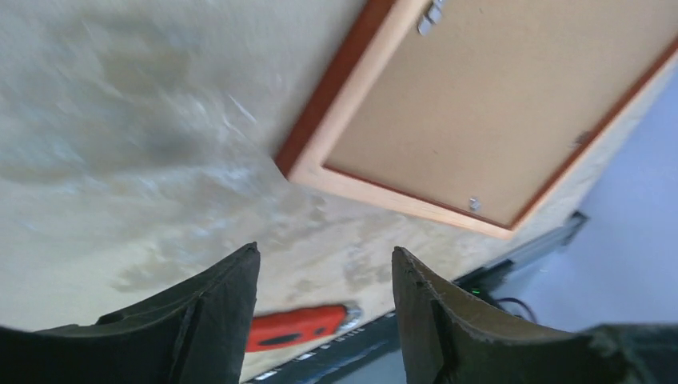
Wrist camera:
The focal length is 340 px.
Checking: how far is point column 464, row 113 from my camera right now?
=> 23.1 centimetres
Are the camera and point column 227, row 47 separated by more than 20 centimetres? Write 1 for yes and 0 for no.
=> 0
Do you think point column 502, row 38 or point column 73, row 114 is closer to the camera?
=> point column 73, row 114
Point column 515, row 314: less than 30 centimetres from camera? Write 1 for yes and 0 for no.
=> 0
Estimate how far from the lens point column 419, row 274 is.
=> 10.7 centimetres
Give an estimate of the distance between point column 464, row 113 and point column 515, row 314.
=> 67.0 centimetres
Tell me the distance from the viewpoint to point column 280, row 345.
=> 28.5 centimetres
